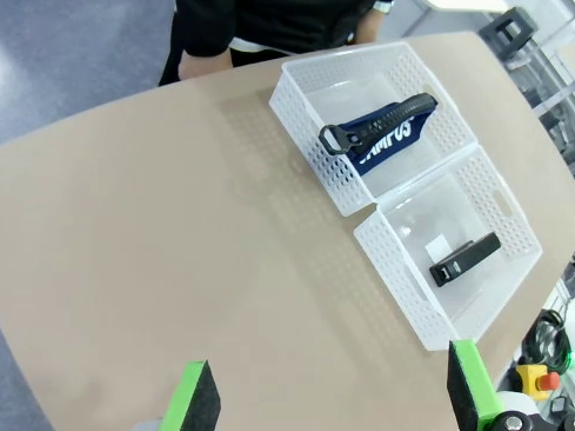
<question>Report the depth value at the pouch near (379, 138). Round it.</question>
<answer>approx. 22 inches</answer>
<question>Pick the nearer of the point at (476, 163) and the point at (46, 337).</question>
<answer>the point at (46, 337)</answer>
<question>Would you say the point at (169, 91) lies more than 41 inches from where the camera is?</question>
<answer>no</answer>
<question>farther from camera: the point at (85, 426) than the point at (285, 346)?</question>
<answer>no</answer>
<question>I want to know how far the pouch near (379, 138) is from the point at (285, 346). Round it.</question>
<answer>approx. 11 inches</answer>
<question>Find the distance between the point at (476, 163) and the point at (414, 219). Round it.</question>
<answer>approx. 6 inches</answer>
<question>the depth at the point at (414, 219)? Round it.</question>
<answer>approx. 24 inches</answer>
